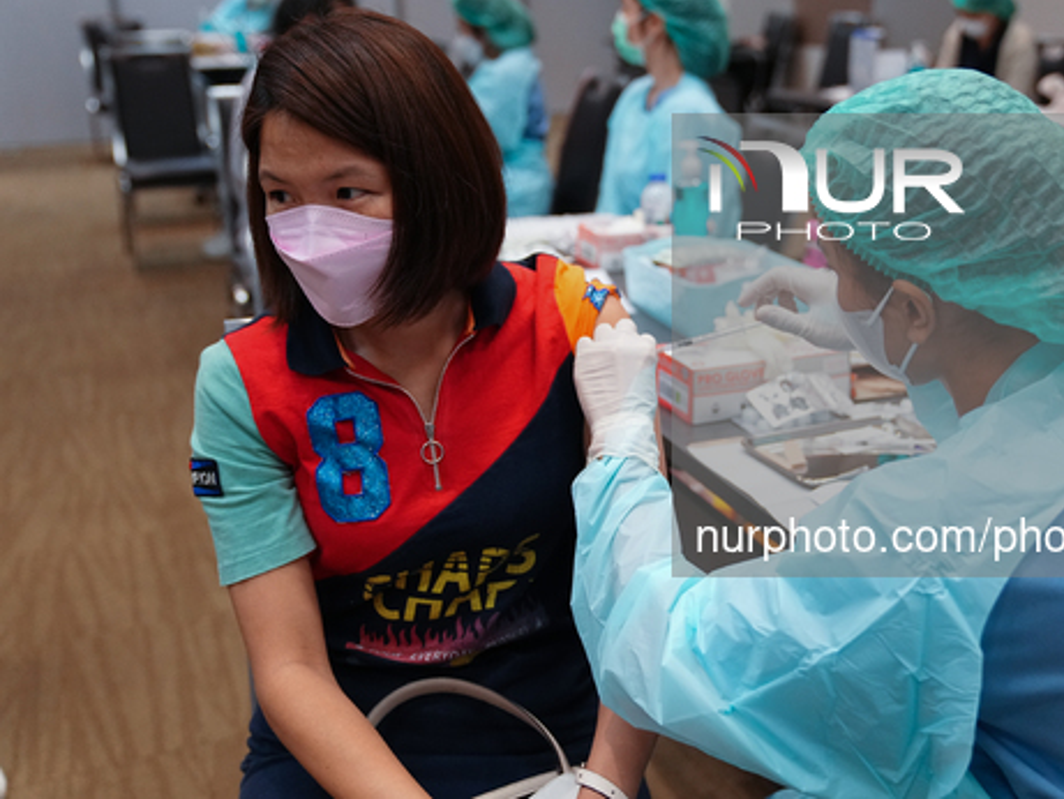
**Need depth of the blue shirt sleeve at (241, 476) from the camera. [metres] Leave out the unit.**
1.26

